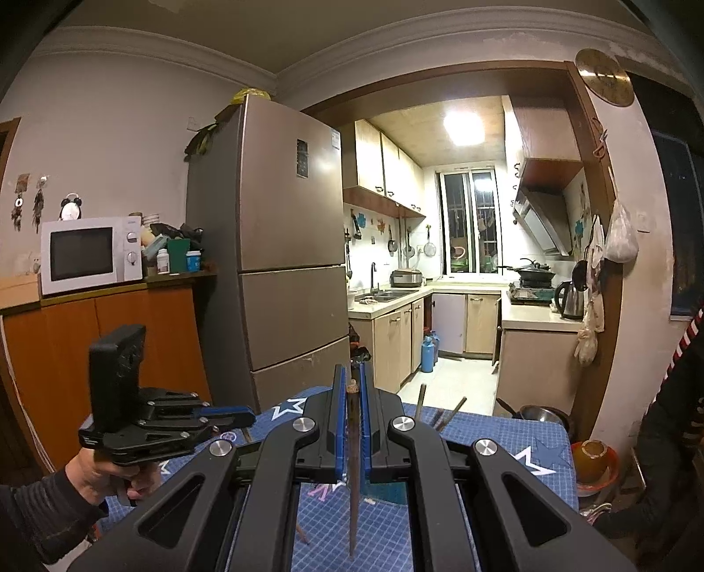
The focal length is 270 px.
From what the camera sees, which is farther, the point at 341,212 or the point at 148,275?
the point at 341,212

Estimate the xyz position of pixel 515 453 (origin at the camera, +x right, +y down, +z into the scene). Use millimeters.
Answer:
(343, 320, 421)

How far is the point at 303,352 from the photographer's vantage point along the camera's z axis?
42.54 inches

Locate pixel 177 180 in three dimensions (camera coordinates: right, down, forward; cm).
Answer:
(-90.6, -62.2, 110.2)

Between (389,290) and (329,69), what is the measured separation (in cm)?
217.6

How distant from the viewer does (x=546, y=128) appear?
951mm

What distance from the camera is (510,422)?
534 mm

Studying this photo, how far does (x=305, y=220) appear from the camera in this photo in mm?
1047

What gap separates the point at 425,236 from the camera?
327.8 cm

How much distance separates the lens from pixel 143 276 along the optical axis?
78.6 cm

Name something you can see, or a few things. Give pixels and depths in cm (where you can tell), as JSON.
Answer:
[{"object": "microwave", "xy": [88, 255]}, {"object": "bowl", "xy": [613, 471]}, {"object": "tall fridge", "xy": [281, 246], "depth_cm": 96.6}]

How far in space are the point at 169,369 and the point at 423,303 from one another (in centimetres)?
228.0

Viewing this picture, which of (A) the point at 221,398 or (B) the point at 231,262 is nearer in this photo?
(B) the point at 231,262

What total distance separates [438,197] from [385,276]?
4.098 ft

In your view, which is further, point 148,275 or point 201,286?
point 201,286

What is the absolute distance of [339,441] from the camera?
0.245 ft

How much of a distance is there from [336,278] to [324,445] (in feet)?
3.836

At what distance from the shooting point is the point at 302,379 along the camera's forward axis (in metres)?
1.066
